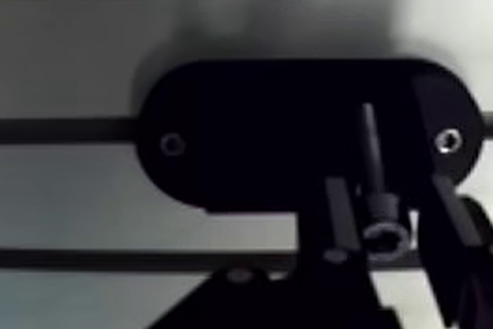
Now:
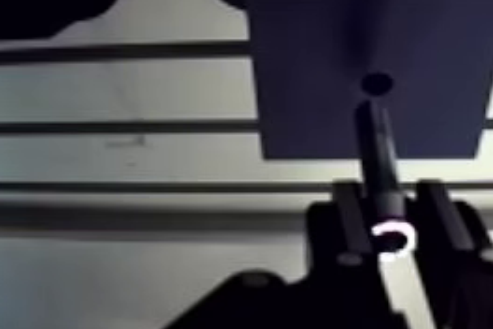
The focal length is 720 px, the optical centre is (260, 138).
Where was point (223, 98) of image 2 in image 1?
out of view
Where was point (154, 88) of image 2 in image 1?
hidden
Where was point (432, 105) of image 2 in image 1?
out of view
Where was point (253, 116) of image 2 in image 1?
out of view
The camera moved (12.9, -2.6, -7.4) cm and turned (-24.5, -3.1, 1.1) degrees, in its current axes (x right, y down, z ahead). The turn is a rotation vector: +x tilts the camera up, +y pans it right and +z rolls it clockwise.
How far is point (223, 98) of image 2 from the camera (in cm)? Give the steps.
Same point in image 1: out of view, so can't triangulate
Estimated depth: about 32.7 cm
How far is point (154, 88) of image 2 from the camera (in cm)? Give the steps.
Same point in image 1: hidden, so can't triangulate
Estimated depth: about 32.4 cm
